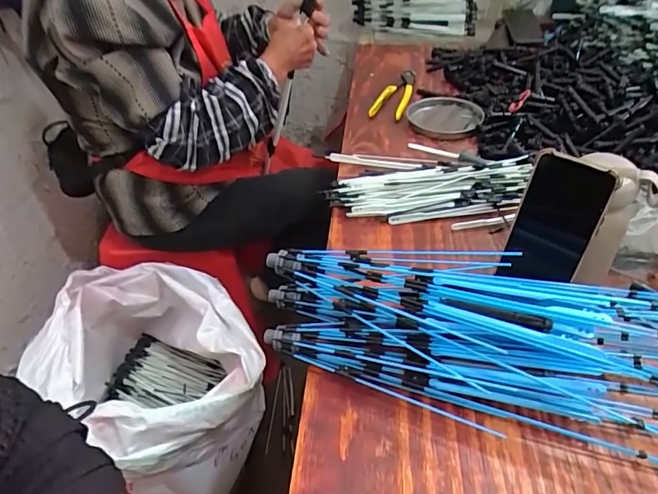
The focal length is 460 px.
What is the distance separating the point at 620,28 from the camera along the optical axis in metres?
1.00

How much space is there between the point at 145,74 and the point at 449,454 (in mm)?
634

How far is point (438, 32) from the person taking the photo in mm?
1186

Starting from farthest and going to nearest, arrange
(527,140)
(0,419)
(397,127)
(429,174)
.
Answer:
(397,127)
(527,140)
(429,174)
(0,419)

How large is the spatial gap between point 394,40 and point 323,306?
3.046 ft

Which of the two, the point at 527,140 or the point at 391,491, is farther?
the point at 527,140

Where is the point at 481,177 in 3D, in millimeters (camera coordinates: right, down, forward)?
(204, -92, 599)

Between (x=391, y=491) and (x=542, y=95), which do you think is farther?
(x=542, y=95)

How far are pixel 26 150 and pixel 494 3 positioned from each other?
1238 mm

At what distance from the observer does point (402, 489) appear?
1.181 ft

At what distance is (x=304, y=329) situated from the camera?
0.44 metres

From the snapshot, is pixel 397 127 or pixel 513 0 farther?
pixel 513 0

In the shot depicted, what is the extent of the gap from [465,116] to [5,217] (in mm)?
941

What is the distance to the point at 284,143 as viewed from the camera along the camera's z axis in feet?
3.54

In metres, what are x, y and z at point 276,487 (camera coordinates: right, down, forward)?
(-0.121, 0.559, 1.087)

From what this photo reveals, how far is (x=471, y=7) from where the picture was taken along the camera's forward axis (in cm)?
117.5

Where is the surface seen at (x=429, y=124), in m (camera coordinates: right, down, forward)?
(0.175, -0.212, 0.783)

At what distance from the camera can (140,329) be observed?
3.568 ft

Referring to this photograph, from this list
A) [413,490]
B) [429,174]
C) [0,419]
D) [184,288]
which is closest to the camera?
[0,419]

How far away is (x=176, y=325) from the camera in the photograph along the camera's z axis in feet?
3.10

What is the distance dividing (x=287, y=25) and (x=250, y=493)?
100.7cm

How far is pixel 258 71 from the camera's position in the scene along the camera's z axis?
0.74m

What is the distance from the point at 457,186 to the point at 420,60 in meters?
0.53
